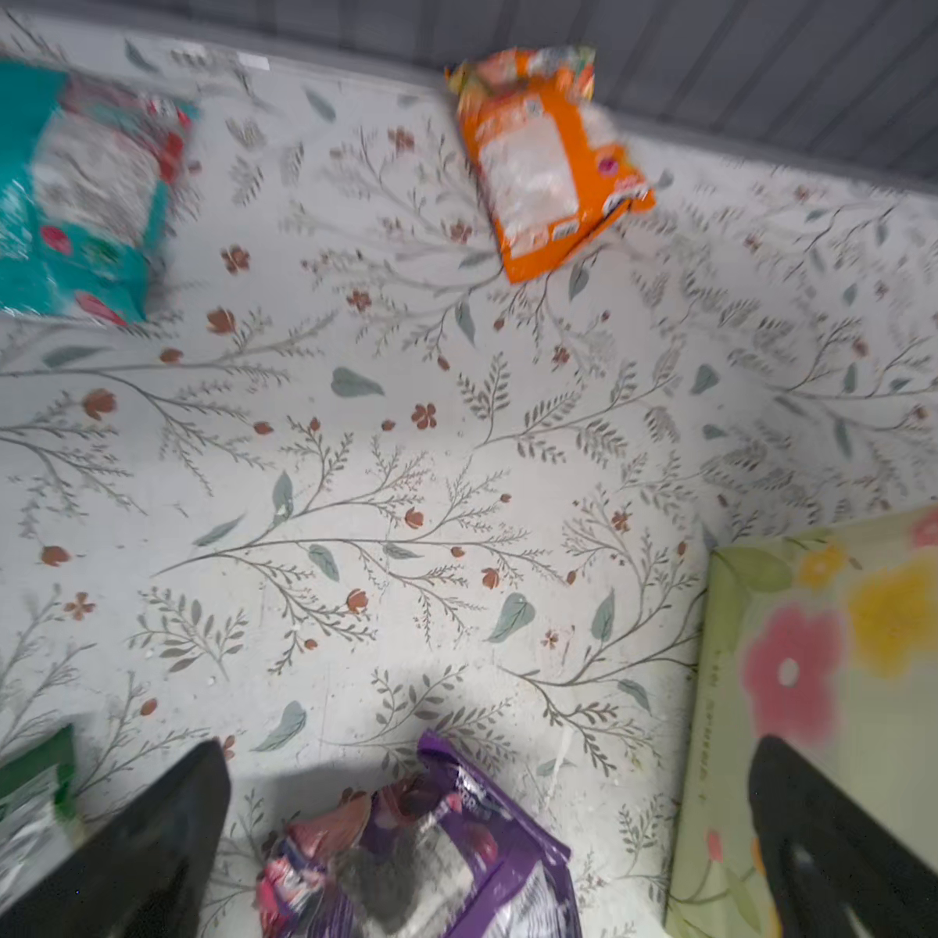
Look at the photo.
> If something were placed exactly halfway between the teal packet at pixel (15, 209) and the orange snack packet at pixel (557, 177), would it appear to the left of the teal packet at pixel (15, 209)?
No
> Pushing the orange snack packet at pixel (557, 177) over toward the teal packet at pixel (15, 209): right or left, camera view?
Left
